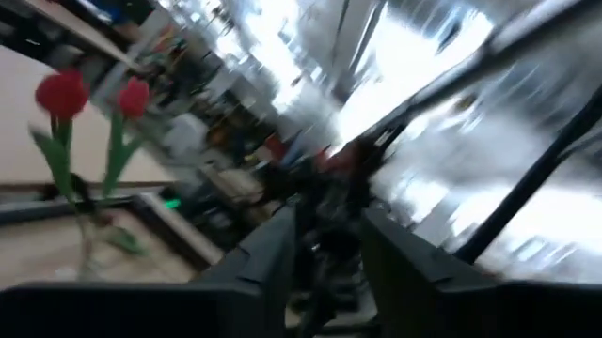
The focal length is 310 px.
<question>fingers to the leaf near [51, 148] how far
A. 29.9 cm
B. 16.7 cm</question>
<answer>A</answer>
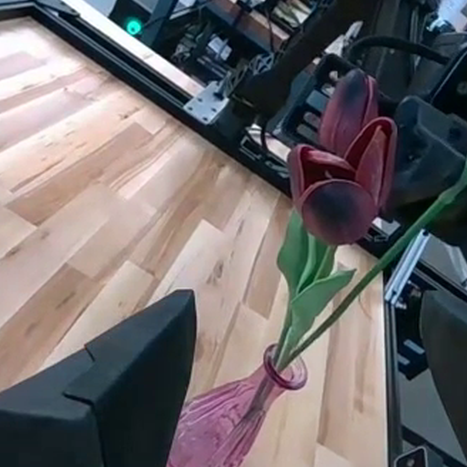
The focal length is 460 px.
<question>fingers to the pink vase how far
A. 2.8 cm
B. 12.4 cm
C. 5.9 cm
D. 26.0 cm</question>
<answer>D</answer>
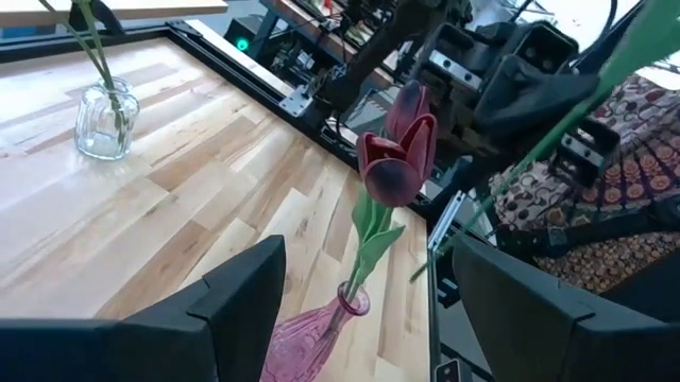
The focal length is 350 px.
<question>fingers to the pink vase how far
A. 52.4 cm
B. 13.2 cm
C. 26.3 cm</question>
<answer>C</answer>
